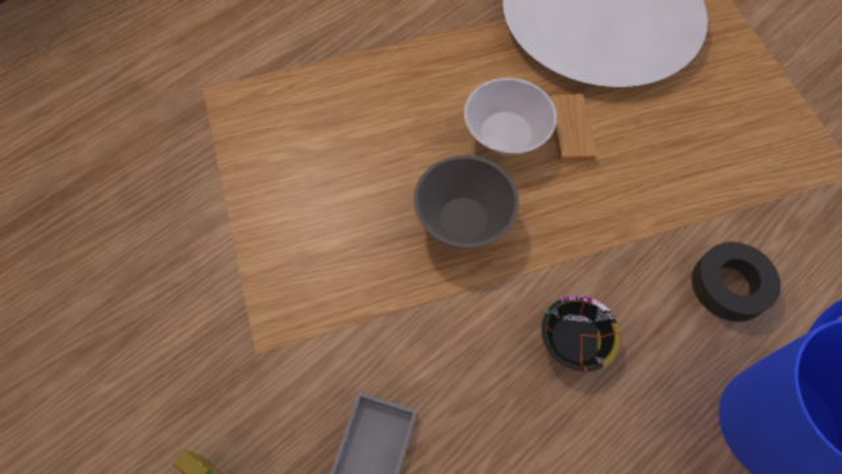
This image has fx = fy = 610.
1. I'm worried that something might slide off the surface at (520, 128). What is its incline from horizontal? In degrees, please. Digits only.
0
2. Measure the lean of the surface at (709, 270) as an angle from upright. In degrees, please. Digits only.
90
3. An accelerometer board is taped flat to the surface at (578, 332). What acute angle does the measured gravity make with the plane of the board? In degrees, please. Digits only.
90
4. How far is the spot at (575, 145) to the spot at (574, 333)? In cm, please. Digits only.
18
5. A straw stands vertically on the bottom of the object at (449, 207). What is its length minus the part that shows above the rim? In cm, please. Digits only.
3
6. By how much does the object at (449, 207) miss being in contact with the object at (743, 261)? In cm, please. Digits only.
15
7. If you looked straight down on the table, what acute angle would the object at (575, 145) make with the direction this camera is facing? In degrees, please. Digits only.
4
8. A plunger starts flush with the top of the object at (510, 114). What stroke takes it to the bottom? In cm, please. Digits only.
3
